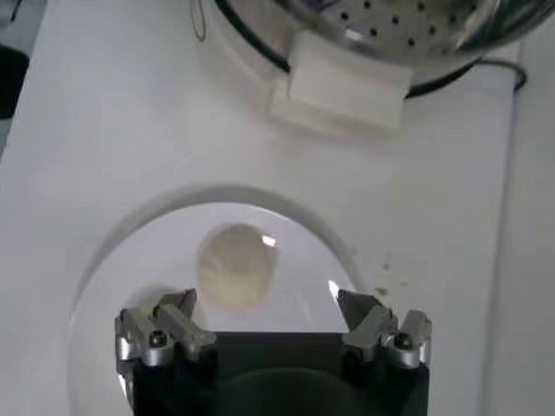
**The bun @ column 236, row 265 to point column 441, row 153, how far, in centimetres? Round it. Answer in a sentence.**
The Euclidean distance from the bun @ column 236, row 265 to point column 441, row 153 measures 29 cm.

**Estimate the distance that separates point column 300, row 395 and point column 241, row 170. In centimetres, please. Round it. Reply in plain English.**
Straight-line distance, point column 300, row 395 to point column 241, row 170: 30 cm.

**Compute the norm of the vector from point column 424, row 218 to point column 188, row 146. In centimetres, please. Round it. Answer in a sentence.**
The estimated distance from point column 188, row 146 to point column 424, row 218 is 29 cm.

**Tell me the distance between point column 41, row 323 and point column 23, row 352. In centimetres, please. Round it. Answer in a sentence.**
distance from point column 41, row 323 to point column 23, row 352 is roughly 3 cm

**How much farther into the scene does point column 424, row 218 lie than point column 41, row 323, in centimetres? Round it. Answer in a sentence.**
From the viewpoint, point column 424, row 218 is farther than point column 41, row 323 by approximately 11 cm.

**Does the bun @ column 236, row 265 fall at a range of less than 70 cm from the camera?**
Yes.

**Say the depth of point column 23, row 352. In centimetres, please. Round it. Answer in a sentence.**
The range from the camera to point column 23, row 352 is 34 cm.

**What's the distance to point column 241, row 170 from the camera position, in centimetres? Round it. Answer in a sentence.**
Along the camera's viewing axis, point column 241, row 170 is 41 cm out.

